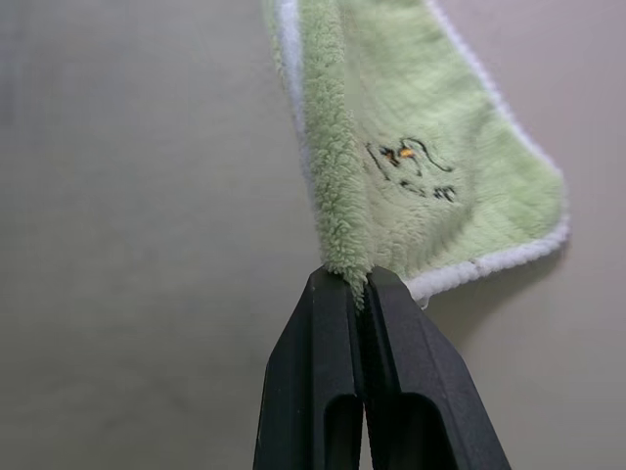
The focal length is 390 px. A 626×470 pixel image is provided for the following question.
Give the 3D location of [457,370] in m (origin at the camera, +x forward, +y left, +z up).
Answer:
(0.064, -0.025, -0.023)

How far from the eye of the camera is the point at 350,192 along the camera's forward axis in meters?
0.09

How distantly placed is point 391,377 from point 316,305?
0.02 m

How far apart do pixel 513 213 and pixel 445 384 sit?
0.15 meters

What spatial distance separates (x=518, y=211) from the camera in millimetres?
191

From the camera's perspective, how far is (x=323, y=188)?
0.09 meters

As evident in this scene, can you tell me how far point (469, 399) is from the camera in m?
0.06

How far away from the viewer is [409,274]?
0.12 meters

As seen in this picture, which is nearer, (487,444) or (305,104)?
(487,444)

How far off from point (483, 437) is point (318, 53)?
3.88 inches

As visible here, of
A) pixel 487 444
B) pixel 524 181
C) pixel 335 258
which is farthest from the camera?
pixel 524 181

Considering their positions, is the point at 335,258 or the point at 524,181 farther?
the point at 524,181

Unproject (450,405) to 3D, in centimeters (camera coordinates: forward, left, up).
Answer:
(5.8, -2.2, -2.6)

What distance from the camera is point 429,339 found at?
6.8 cm

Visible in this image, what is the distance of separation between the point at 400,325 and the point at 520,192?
0.16m

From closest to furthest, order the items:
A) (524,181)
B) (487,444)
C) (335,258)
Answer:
(487,444), (335,258), (524,181)

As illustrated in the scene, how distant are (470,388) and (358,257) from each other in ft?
0.11

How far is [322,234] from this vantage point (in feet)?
0.29

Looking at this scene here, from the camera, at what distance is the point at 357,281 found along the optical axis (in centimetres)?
8.1

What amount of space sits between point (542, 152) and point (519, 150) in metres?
0.02

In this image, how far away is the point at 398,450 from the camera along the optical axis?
2.51 inches

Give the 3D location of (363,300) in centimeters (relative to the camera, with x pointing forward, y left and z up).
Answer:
(8.0, -1.1, -1.4)
